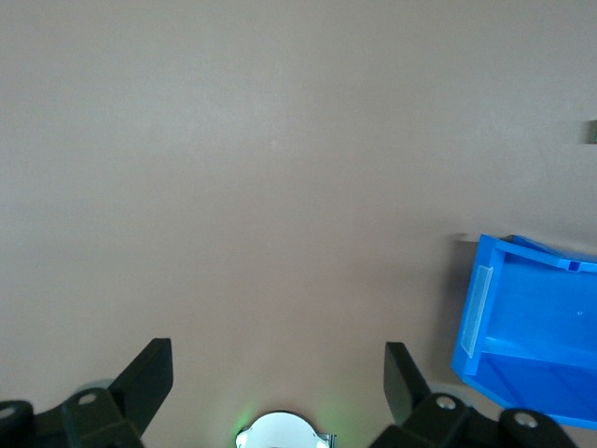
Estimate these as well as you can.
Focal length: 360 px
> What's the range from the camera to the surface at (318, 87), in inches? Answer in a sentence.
The depth of the surface at (318, 87) is 23.3in.
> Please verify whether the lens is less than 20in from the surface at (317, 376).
no
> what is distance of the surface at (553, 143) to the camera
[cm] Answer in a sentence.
From the lens, the surface at (553, 143) is about 57.1cm away.
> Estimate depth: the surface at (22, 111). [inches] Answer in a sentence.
From the lens, the surface at (22, 111) is about 25.7in away.
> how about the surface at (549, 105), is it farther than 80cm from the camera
no
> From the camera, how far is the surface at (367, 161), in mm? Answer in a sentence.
The surface at (367, 161) appears at a camera distance of 606mm.
